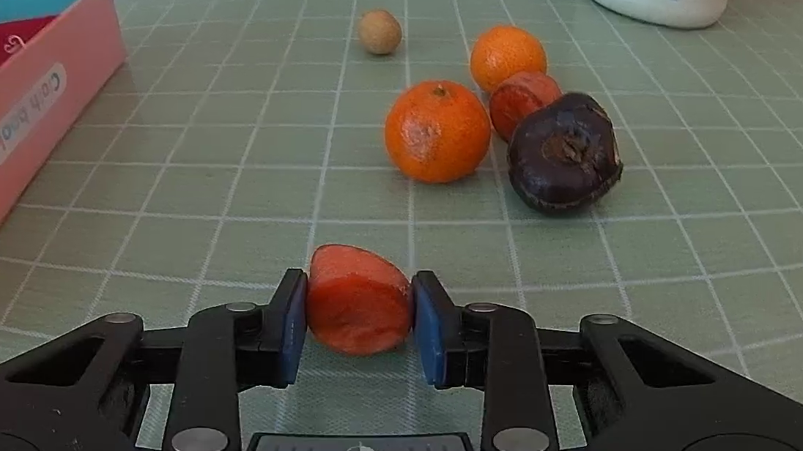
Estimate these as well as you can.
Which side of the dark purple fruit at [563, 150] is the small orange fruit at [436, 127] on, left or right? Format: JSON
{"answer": "left"}

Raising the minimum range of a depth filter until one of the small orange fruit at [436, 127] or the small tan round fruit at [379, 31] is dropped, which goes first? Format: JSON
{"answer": "the small orange fruit"}

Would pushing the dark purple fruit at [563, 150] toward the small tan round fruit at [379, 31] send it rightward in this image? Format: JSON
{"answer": "no"}

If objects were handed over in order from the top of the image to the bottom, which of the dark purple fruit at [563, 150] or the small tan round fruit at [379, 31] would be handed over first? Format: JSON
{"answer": "the small tan round fruit"}

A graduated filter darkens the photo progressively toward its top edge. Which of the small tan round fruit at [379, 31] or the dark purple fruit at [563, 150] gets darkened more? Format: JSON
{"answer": "the small tan round fruit"}

